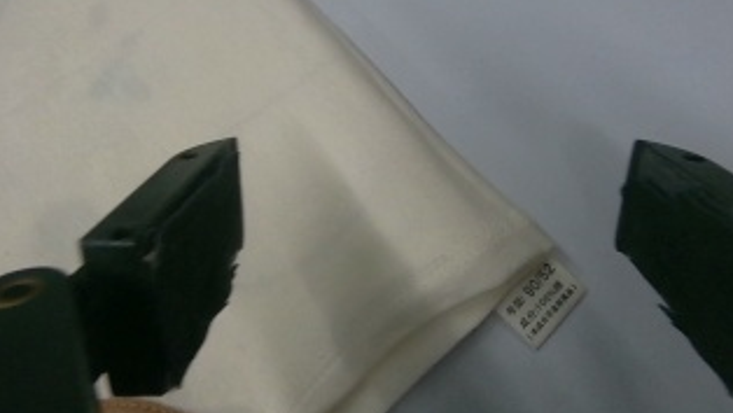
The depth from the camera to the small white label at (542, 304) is 12 cm.
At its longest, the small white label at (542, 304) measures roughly 2 cm.
